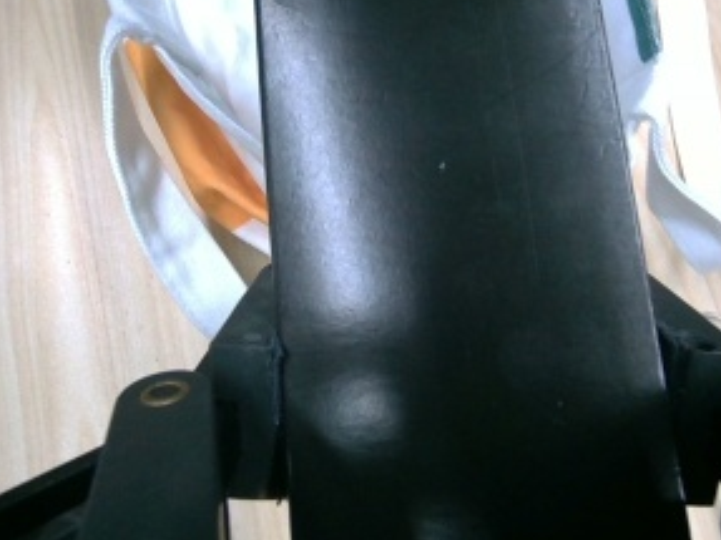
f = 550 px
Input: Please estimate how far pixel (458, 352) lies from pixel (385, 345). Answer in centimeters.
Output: 1.0
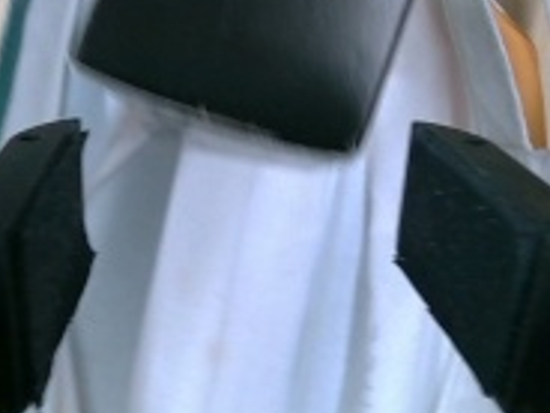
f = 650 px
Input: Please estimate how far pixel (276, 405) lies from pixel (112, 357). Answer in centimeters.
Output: 7.7
